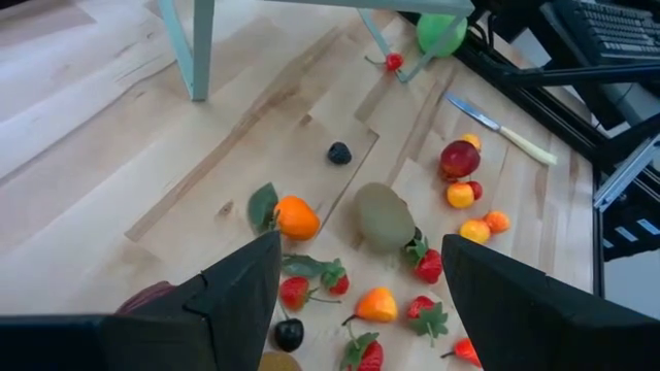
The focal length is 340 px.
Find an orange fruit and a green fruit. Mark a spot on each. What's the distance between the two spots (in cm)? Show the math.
Orange fruit: pixel (475, 231), depth ≈ 38.2 cm
Green fruit: pixel (386, 223), depth ≈ 32.0 cm
Gap in the image plane ≈ 11.4 cm
Depth gap = 38.2 − 32.0 = 6.2 cm
Straight-line distance = √(gap in the image plane² + depth gap²) = √(11.4² + 6.2²) = 13.0 cm
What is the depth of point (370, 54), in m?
0.49
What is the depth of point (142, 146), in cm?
29.9
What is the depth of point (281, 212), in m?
0.29
